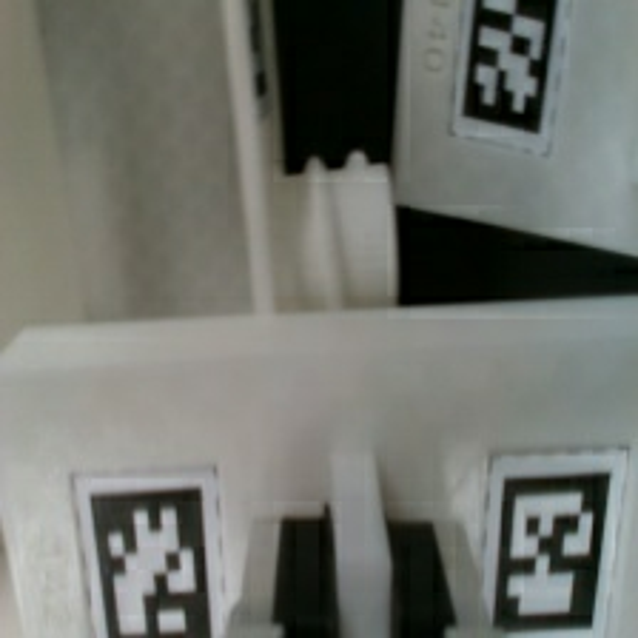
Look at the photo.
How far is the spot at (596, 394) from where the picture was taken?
Somewhere near 7.6cm.
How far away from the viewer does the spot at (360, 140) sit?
Around 12.8cm.
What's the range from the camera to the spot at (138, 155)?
I'd estimate 12.8cm.
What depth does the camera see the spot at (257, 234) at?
Maybe 8.7cm.
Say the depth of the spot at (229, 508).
I'd estimate 7.8cm.
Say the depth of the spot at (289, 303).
Somewhere near 9.5cm.
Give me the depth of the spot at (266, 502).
That's 7.8cm.
